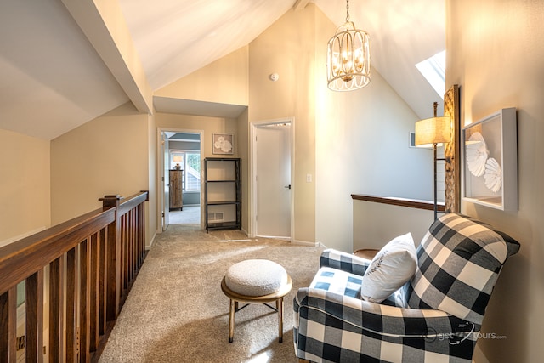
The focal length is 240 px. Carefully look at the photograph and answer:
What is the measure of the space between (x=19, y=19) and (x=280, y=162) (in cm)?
315

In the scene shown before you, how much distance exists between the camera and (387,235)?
2.84 metres

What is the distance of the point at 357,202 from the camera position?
132 inches

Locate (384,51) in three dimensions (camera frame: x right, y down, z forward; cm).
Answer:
(165, -191, 349)

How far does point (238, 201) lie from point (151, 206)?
1.52 meters

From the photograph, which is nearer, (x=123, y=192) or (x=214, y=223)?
(x=123, y=192)

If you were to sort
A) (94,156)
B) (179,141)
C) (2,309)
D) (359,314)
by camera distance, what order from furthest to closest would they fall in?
1. (179,141)
2. (94,156)
3. (359,314)
4. (2,309)

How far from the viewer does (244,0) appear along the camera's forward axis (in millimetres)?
2666

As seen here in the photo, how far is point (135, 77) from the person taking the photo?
234cm

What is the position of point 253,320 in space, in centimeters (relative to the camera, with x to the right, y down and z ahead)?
(-14, 106, 181)

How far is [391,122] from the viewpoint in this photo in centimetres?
390

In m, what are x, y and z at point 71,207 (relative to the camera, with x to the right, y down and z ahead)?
(-2.78, 0.37, 3.30)

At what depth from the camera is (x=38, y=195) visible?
3043mm

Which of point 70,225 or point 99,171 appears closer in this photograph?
point 70,225

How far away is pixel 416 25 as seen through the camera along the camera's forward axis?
2.82 meters

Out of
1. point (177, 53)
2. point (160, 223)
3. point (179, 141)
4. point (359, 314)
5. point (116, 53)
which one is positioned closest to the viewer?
point (359, 314)

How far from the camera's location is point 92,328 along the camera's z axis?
1.50 m

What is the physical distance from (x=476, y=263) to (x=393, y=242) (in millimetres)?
540

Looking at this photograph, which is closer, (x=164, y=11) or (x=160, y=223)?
(x=164, y=11)

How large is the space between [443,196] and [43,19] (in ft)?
17.2

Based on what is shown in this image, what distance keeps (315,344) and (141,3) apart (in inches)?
96.3

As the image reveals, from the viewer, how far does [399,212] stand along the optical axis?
2691 millimetres

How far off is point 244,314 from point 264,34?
3987 mm
